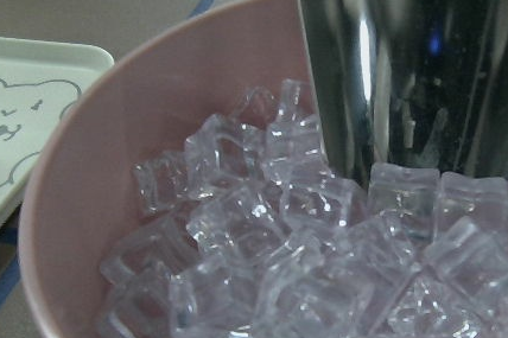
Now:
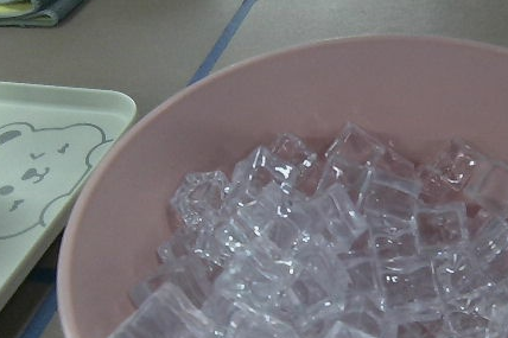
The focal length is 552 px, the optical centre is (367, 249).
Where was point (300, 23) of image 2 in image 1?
out of view
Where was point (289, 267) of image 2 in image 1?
moved
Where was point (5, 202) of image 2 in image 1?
out of view
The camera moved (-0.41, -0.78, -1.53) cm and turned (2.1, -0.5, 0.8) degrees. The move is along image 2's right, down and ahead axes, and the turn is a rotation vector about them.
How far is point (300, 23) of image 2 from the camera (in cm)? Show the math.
In image 1: out of view, so can't triangulate
Depth by eye ≈ 45.5 cm
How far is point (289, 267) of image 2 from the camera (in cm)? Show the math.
In image 1: it moved, so can't triangulate
Depth by eye ≈ 20.1 cm
